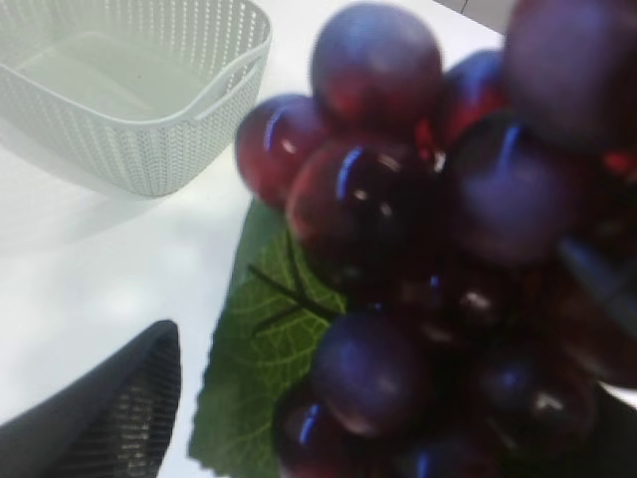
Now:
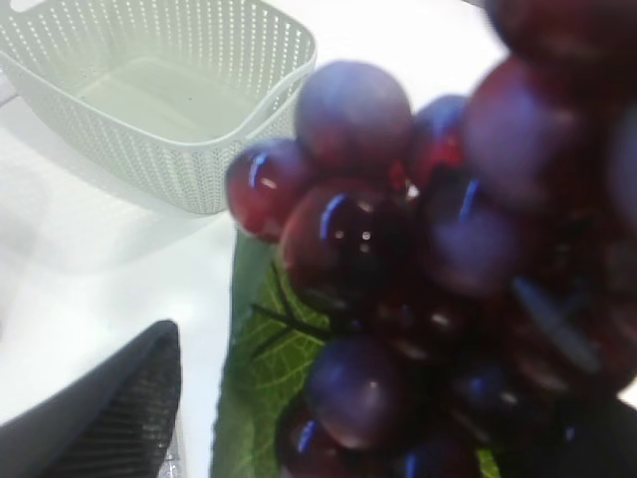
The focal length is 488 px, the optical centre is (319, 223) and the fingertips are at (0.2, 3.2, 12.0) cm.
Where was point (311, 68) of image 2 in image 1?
[266, 50]
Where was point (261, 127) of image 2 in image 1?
[211, 109]
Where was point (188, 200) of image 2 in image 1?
[133, 181]
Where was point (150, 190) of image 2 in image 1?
[92, 169]
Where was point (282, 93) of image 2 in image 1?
[234, 74]
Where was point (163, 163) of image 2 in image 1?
[106, 141]
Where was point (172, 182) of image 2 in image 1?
[115, 162]
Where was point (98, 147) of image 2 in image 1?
[35, 123]
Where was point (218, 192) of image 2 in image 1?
[164, 174]
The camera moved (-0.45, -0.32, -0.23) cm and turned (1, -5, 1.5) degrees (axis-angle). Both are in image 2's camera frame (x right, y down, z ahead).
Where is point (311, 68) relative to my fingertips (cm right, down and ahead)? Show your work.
Match in image 1: (266, 50)
Lens distortion: small
With the camera's turn undone = (266, 50) rotated by (-1, 5, -1.5) degrees = (305, 61)
Disparity in y = 61 - 68 = -7 px, too small to triangulate
Depth ≈ 33.3 cm
Right of the camera = (x - centre x) · depth / focal length = (311 - 319) · 33.3 / 488 = -0.5 cm
Down from the camera = (y - centre y) · depth / focal length = (68 - 223) · 33.3 / 488 = -10.6 cm
Offset = (right, down, depth) - fingertips = (-0.5, -10.6, 33.3) - (0.2, 3.2, 12.0) = (-0.7, -13.8, 21.3) cm
Between the fingers? no
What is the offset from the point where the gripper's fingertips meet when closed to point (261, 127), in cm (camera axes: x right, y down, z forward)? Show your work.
Match in image 1: (211, 109)
Lens distortion: small
With the camera's turn undone = (211, 109) rotated by (-1, 5, -1.5) degrees = (252, 122)
Disparity in x = 252 - 261 = -9 px, too small to triangulate
Depth ≈ 31.5 cm
Right of the camera = (x - centre x) · depth / focal length = (261 - 319) · 31.5 / 488 = -3.7 cm
Down from the camera = (y - centre y) · depth / focal length = (127 - 223) · 31.5 / 488 = -6.2 cm
Offset = (right, down, depth) - fingertips = (-3.7, -6.2, 31.5) - (0.2, 3.2, 12.0) = (-3.9, -9.4, 19.5) cm
Between the fingers? no
